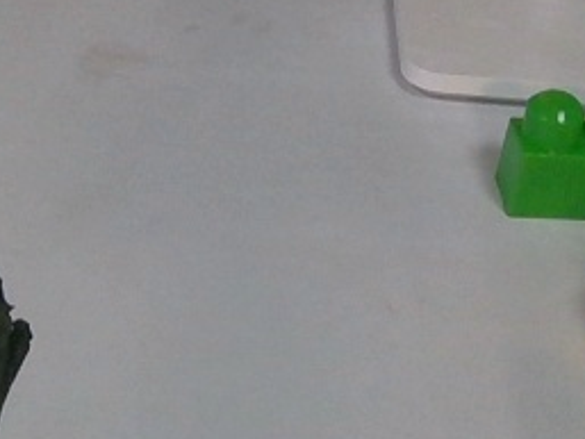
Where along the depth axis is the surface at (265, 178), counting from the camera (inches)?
About 18.1 in
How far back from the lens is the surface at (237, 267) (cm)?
About 40.8 cm
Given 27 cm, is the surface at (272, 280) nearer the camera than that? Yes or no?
No
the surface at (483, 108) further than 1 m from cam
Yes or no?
No
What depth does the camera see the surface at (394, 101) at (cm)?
About 52.5 cm
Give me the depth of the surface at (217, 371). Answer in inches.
About 14.2 in
